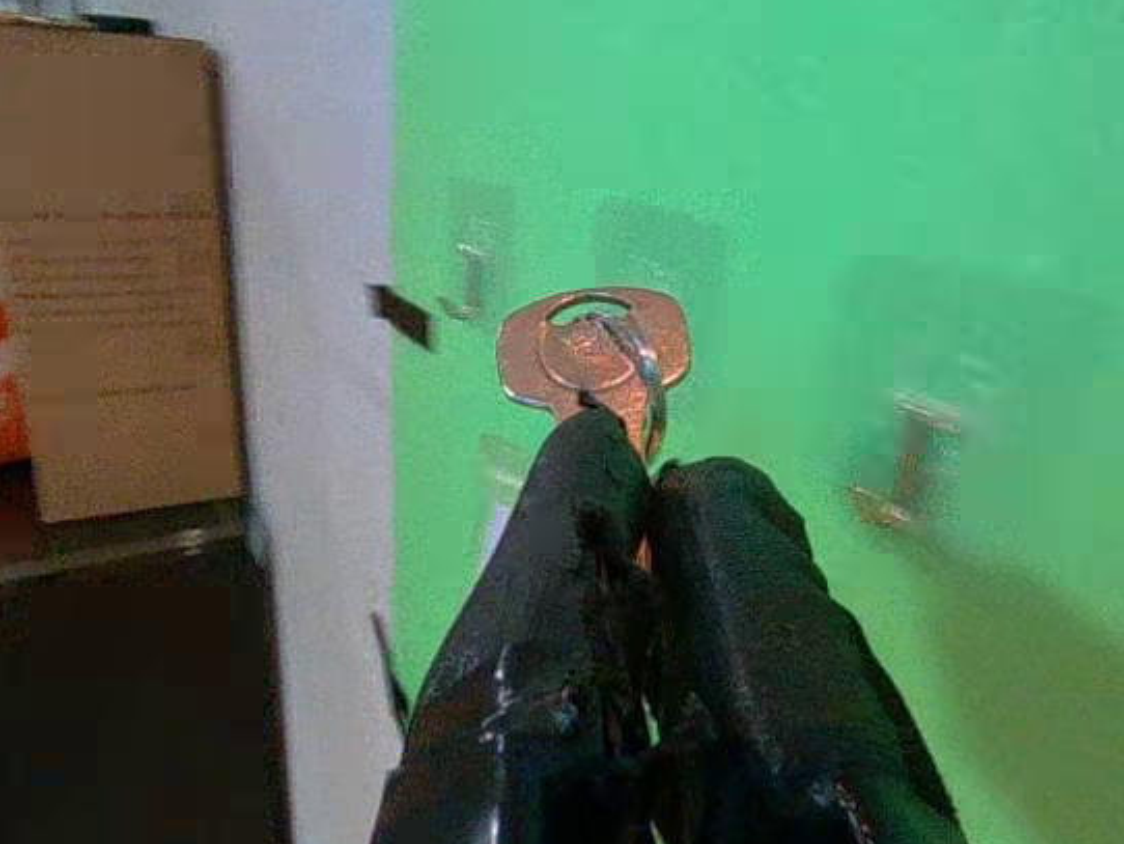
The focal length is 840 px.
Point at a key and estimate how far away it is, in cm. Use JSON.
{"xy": [596, 353], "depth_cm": 12.0}
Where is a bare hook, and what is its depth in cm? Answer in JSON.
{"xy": [909, 469], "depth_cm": 16.6}
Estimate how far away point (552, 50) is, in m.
0.25
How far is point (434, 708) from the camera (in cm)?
6.4
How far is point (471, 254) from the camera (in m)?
0.31
